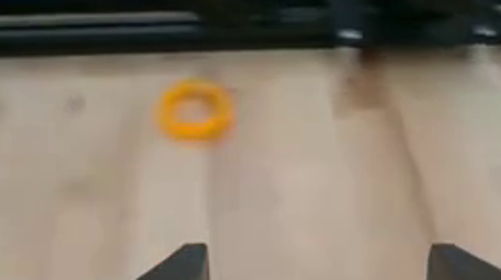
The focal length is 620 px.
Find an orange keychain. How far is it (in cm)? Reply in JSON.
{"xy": [200, 91], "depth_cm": 44.8}
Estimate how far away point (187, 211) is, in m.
0.379
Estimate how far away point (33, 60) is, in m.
0.469
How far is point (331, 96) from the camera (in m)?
0.453
